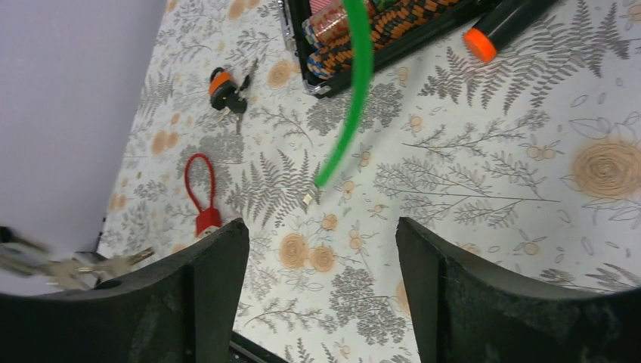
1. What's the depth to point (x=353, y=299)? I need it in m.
Roughly 0.320 m
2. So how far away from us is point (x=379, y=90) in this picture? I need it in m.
Roughly 0.352 m
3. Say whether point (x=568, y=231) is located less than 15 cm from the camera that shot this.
No
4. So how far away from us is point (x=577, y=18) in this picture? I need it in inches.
Roughly 10.4 in
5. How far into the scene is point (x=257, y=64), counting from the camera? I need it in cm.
Roughly 47.1 cm
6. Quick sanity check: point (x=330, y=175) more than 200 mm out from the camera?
Yes
